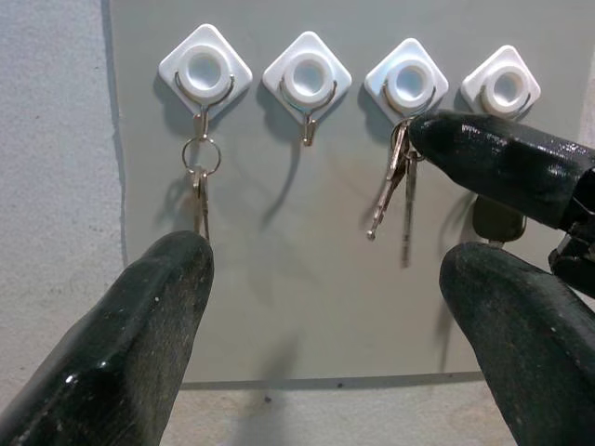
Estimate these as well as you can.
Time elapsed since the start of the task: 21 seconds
> Give the depth of the spot at pixel (433, 406) relative to the camera. In centimetres, please.
27.5
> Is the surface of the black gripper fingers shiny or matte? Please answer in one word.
Shiny
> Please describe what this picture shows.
The picture shows black gripper fingers in front of a grey board fitted with a row of white hooks, some of which have keys hanging from them.
> Please give distance of the spot at pixel (168, 99) from the grey board at (307, 306). In centimetres, please.
15.4
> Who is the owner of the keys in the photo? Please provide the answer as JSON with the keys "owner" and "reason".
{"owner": null, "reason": "The owner of the keys cannot be determined from the photo."}
> What depth does the camera see the grey board at (307, 306) at in centimetres?
24.8
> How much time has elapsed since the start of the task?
The elapsed time is 21 seconds.
